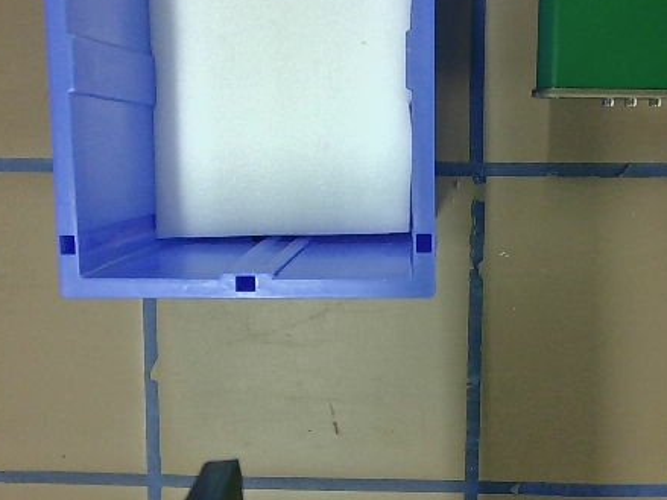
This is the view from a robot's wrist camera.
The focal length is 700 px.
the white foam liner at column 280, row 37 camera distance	46.2 centimetres
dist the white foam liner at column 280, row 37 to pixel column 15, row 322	29.5 centimetres
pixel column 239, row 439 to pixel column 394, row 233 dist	20.4 centimetres
